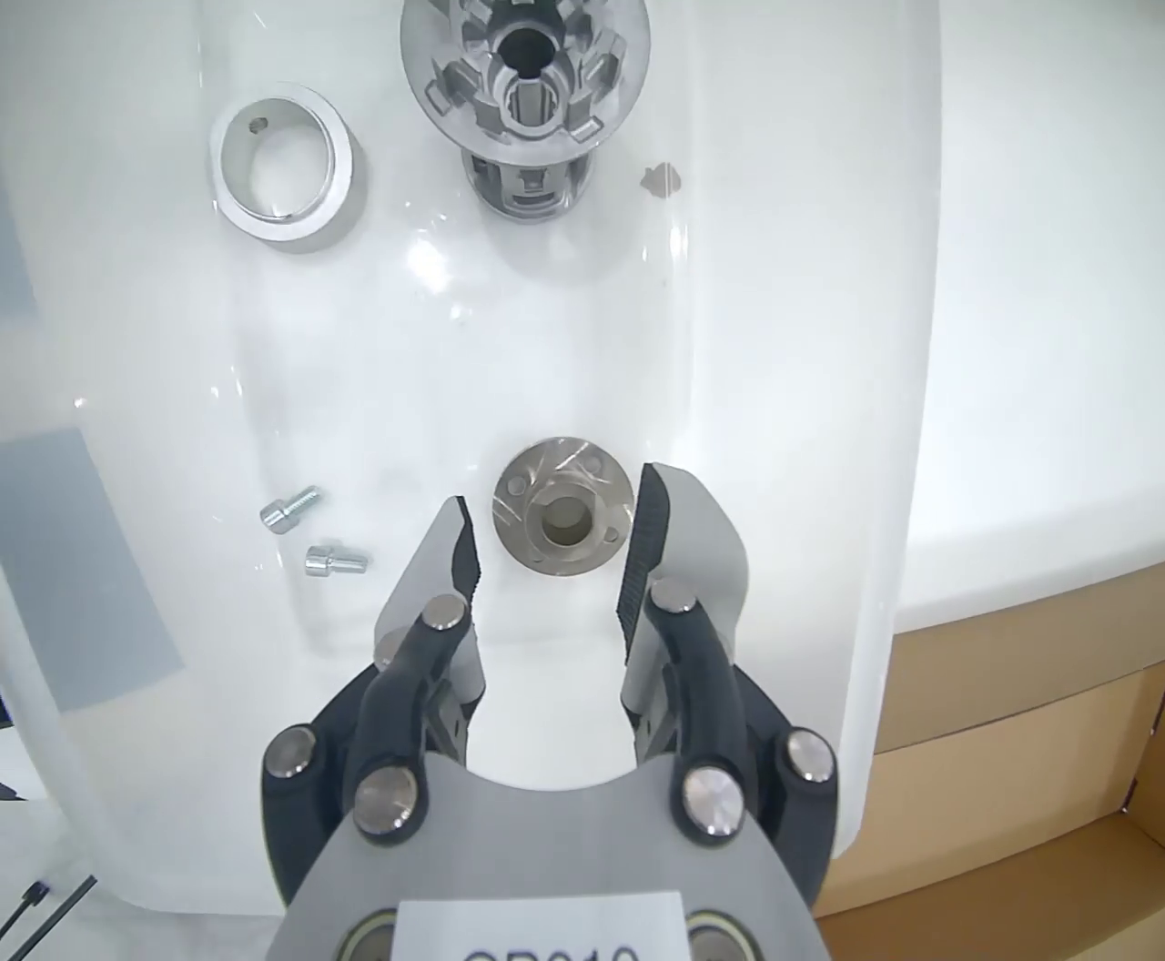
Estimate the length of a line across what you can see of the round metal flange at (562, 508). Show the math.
True size ≈ 5.5 cm
Edge pixels: (562, 438), (562, 575)
Size in pixels = 575 − 438 = 137 px
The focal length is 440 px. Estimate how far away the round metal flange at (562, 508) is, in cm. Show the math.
Depth = focal length × true size / size in pixels = 440 × 5.5 / 137 = 17.7 cm
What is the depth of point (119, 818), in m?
0.207
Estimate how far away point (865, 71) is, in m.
0.151
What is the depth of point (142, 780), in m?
0.202
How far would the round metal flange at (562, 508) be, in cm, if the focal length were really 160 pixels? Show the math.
Depth = focal length × true size / size in pixels = 160 × 5.5 / 137 = 6.4 cm
